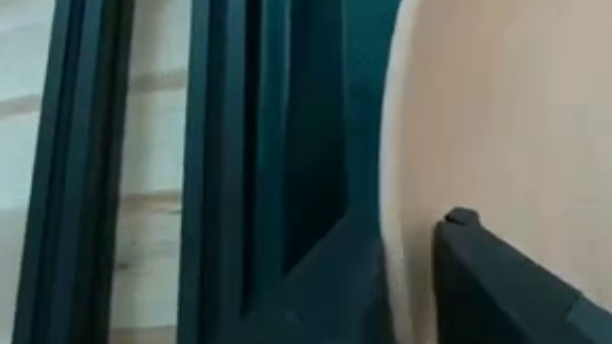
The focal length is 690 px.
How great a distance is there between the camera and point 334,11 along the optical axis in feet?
0.759

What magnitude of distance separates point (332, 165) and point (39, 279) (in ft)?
0.344

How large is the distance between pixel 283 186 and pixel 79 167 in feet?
0.270

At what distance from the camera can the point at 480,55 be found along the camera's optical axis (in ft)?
0.397

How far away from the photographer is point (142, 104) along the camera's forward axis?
248 millimetres

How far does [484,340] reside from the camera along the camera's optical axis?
7.9 centimetres

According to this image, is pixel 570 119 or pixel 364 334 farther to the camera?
pixel 570 119

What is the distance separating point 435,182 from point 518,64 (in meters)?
0.032

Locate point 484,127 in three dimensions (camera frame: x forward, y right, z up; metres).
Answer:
(0.121, 0.032, 0.008)

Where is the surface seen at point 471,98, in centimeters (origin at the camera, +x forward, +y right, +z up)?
(11.9, 2.9, 1.3)

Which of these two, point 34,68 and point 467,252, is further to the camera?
point 34,68

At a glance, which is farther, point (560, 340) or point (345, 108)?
point (345, 108)

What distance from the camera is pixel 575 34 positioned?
0.131 m

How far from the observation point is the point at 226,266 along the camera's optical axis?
7.81 inches

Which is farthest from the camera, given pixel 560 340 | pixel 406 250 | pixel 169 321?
pixel 169 321

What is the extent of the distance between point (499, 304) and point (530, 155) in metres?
0.059

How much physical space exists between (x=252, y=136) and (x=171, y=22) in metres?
0.070

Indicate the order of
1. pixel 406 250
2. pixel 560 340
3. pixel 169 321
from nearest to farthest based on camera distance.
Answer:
1. pixel 560 340
2. pixel 406 250
3. pixel 169 321

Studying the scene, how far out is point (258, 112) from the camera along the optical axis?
212 mm

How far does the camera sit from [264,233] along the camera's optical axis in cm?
19.9

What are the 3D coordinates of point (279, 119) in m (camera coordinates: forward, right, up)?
(0.206, -0.008, 0.016)

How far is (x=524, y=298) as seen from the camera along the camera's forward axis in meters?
0.073

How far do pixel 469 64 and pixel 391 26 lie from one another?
0.103 meters
